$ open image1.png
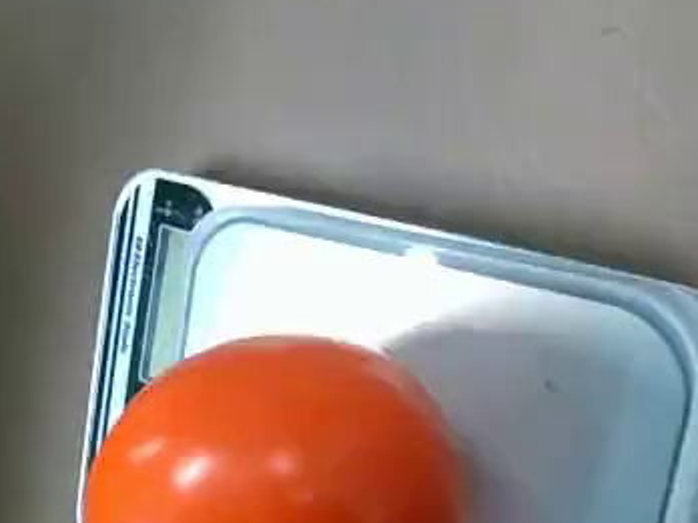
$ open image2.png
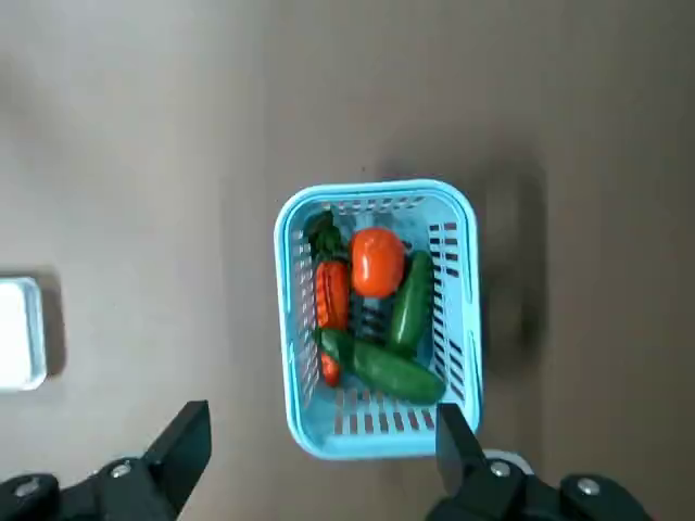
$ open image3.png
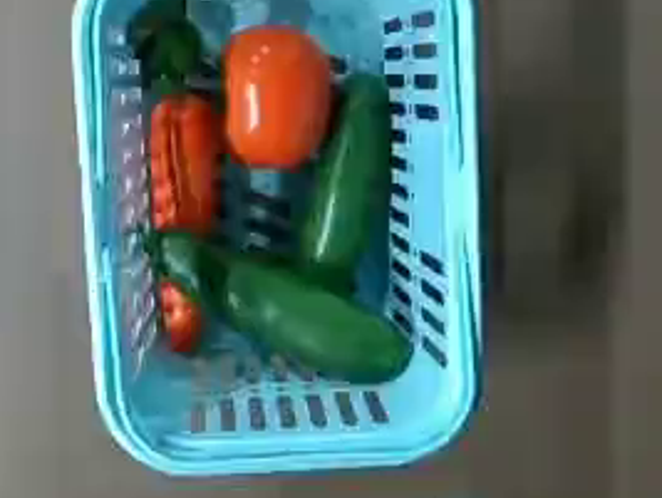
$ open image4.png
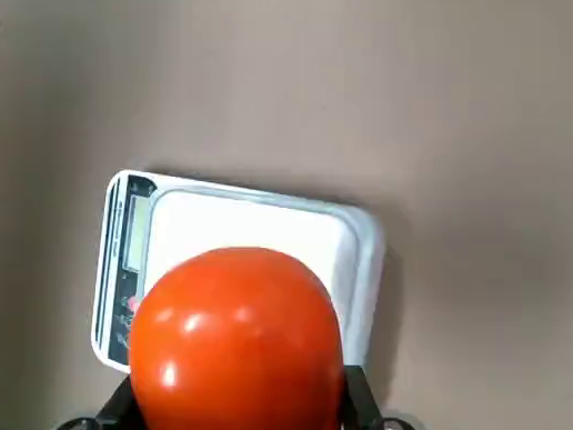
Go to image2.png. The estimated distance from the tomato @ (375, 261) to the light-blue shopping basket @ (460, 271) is ten centimetres.
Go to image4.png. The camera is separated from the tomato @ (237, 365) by eleven centimetres.
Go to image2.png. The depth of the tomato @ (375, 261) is forty-nine centimetres.
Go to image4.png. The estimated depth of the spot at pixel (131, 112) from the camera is thirty-three centimetres.
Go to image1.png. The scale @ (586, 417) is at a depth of seventeen centimetres.
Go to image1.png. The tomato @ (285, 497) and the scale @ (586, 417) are nine centimetres apart.
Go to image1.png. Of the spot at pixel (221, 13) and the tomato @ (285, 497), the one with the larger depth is the spot at pixel (221, 13).
